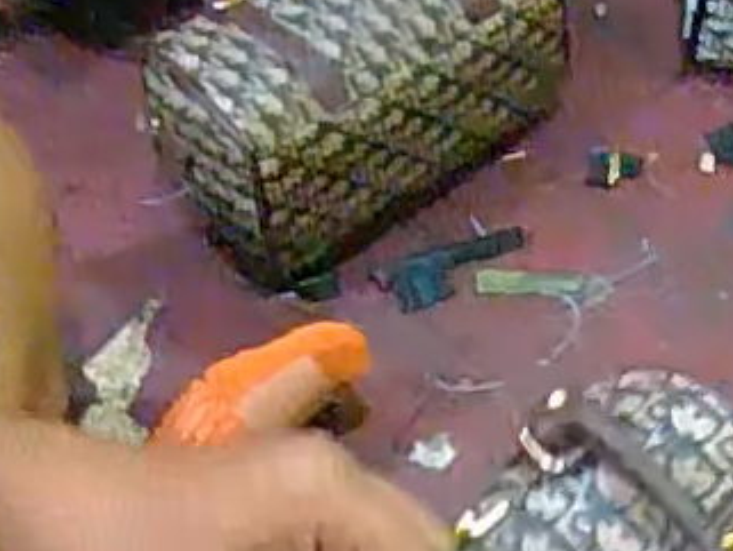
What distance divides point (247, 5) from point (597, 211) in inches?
9.88

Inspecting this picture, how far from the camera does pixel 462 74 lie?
2.395 ft

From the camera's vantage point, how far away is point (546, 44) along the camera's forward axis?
76.4 centimetres

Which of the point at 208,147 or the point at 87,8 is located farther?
the point at 87,8

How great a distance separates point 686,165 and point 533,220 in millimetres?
108

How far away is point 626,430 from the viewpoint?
0.447 m

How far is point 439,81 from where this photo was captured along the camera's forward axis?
728 millimetres

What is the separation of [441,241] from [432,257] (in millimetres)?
12

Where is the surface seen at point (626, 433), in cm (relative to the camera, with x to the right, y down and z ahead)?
(8.9, 5.4, 44.6)

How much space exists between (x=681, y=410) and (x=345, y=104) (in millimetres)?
331

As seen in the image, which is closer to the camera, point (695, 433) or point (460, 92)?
point (695, 433)

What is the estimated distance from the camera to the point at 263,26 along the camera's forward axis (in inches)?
28.87

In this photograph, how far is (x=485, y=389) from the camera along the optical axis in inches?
28.82

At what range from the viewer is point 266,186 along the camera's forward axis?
29.14 inches

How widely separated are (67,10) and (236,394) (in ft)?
1.132

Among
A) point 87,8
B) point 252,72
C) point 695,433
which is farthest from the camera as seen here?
point 87,8

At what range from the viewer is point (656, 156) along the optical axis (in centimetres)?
82.2

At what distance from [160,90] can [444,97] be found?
159mm

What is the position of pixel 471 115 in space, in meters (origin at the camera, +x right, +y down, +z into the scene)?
(0.060, -0.091, 0.738)

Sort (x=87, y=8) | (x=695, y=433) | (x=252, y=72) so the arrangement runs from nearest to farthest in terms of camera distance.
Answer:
(x=695, y=433), (x=252, y=72), (x=87, y=8)

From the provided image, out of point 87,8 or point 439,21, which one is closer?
point 439,21

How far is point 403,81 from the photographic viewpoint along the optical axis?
725mm

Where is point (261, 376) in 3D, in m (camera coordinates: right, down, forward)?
(-0.051, 0.049, 0.636)
